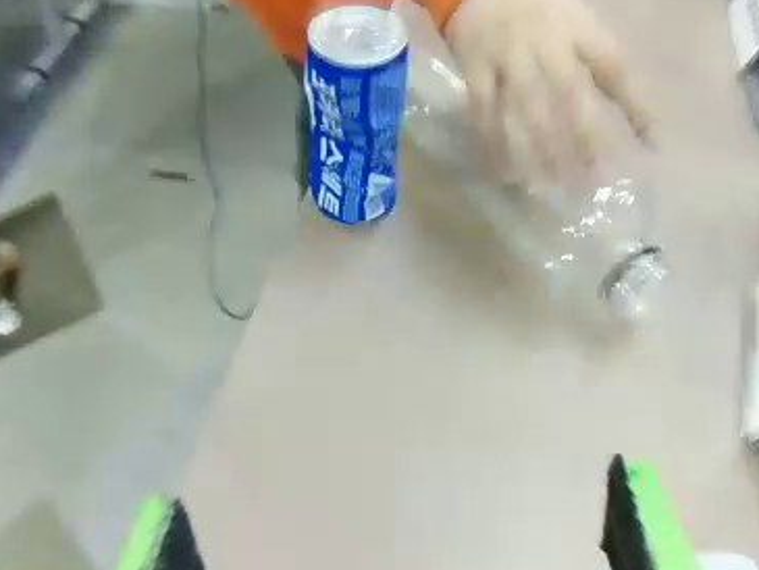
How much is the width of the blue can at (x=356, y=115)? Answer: 2.2 inches.
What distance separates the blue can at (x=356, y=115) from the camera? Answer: 15.2 inches.
